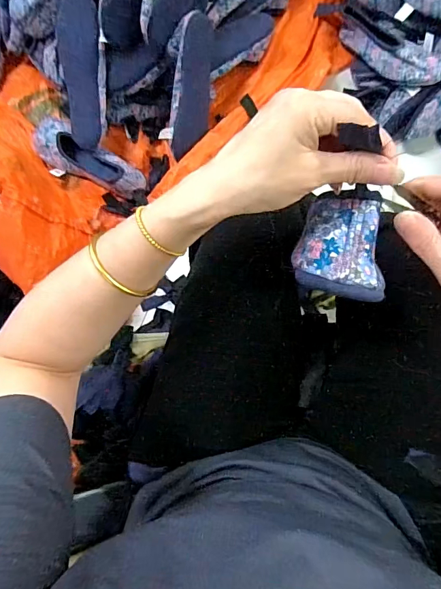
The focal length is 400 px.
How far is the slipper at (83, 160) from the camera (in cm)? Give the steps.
Edge pixels: (36, 129), (137, 197)
Actual size across the line of sight ≈ 25.3 cm
Size in pixels = √((137 − 36)² + (197 − 129)²) = 122 px
Distance = focal length × actual size / size in pixels = 400 × 25.3 / 122 = 83.0 cm
